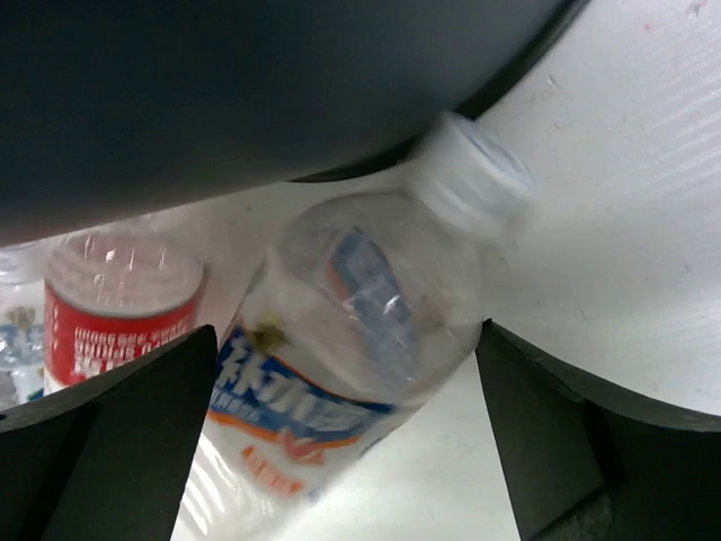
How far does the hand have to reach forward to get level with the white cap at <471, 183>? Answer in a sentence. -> The forward offset of the white cap at <471, 183> from the gripper's fingertips along the gripper's axis is 1.0 in.
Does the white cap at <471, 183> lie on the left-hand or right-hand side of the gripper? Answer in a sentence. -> In this image, the white cap at <471, 183> sits on the gripper's right.
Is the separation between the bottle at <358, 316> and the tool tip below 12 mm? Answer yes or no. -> no
